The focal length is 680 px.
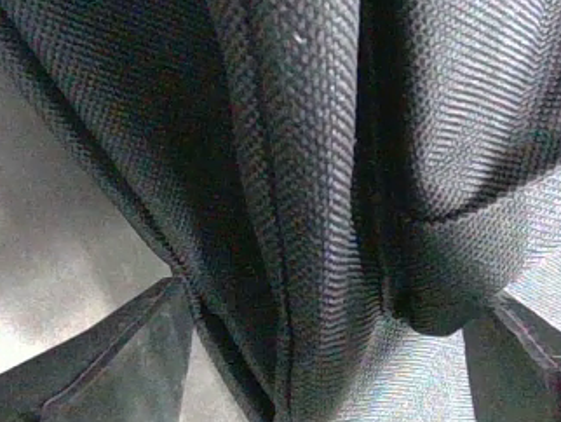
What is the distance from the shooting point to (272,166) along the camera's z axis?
10.4cm

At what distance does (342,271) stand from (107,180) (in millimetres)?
49

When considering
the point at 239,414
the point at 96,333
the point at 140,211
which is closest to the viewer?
the point at 96,333

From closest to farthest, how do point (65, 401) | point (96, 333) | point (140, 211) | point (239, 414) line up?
1. point (65, 401)
2. point (96, 333)
3. point (140, 211)
4. point (239, 414)

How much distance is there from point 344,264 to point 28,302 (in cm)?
7.0

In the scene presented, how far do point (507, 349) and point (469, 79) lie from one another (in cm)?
4.5

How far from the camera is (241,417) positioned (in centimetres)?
20.4

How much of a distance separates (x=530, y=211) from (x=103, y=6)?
0.286 ft

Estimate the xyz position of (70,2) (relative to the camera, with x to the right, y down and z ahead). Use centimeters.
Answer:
(-3.4, -3.4, 11.1)

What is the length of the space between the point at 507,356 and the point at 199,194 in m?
0.06

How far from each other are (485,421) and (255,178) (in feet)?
0.21

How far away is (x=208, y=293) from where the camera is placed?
0.481ft

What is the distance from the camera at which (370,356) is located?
14.3 cm

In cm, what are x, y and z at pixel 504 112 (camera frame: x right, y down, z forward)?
(4.2, -1.8, 12.4)

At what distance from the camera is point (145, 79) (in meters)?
0.12

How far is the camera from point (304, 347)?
0.13m

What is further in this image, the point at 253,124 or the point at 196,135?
the point at 196,135

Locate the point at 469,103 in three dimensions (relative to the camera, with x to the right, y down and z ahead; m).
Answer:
(0.033, -0.018, 0.116)

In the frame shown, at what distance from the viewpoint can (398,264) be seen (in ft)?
0.43

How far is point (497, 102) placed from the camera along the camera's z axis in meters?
0.12

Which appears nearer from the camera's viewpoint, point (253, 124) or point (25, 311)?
point (253, 124)

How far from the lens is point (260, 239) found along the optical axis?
0.12m

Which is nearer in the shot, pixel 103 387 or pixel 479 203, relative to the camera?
pixel 103 387
